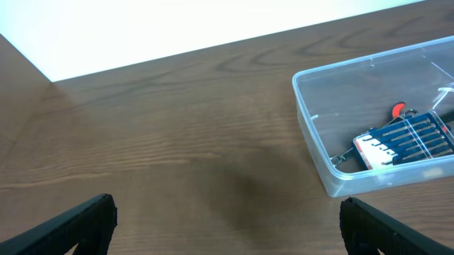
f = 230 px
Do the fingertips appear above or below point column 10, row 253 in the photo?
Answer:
above
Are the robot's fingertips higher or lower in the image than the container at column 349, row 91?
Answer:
lower
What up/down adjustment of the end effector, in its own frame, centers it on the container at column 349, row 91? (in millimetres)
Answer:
down by 59 mm
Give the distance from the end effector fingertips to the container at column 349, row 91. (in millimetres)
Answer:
428 mm
